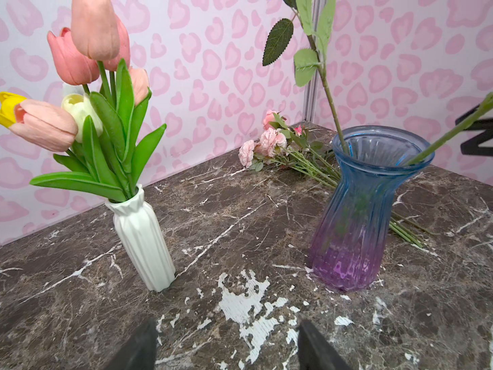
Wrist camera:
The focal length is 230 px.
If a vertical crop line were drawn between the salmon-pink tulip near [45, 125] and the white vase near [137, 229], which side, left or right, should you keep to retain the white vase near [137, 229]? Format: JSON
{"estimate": "right"}
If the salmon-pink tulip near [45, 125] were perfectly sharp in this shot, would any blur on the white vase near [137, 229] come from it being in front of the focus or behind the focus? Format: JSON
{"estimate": "behind the focus"}
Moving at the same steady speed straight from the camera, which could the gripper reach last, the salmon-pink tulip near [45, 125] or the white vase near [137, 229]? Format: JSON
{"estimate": "the white vase"}
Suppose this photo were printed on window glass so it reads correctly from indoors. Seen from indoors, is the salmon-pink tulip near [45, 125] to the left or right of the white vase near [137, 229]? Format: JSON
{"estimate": "left"}
